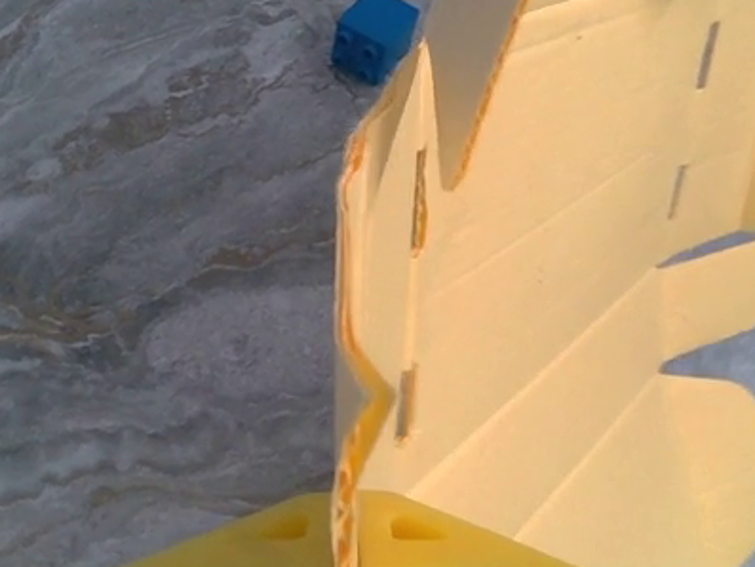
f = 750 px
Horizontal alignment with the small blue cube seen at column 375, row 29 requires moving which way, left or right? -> right
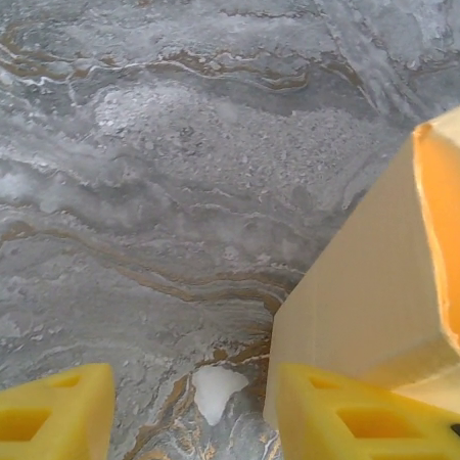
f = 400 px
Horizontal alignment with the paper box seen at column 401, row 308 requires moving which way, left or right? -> right
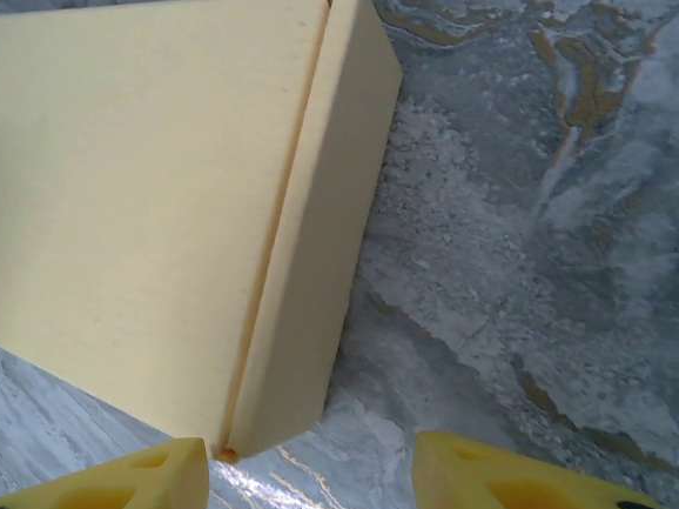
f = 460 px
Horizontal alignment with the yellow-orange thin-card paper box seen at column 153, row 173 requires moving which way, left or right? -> left
